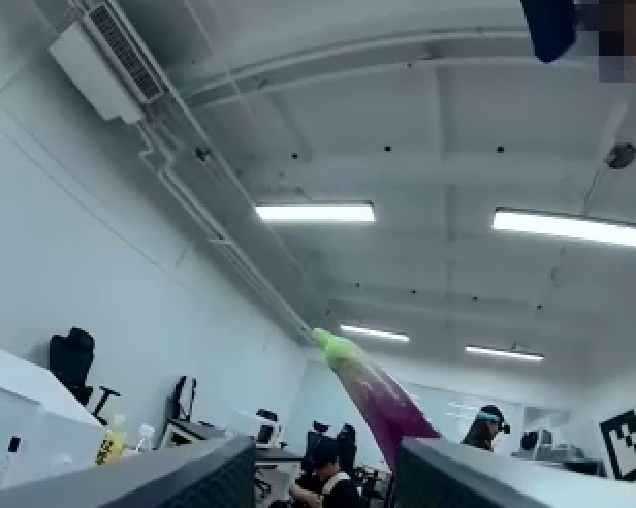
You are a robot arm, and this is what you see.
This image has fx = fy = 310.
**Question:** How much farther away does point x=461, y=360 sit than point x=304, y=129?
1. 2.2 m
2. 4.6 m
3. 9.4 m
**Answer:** 1

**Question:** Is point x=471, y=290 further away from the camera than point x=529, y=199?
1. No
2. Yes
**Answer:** 2

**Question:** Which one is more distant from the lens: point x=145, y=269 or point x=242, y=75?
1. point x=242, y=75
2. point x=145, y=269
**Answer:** 2

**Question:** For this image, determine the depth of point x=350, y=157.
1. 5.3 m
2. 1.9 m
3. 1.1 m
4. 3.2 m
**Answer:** 4

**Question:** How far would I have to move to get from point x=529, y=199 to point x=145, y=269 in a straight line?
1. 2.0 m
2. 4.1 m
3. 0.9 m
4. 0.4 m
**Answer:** 2

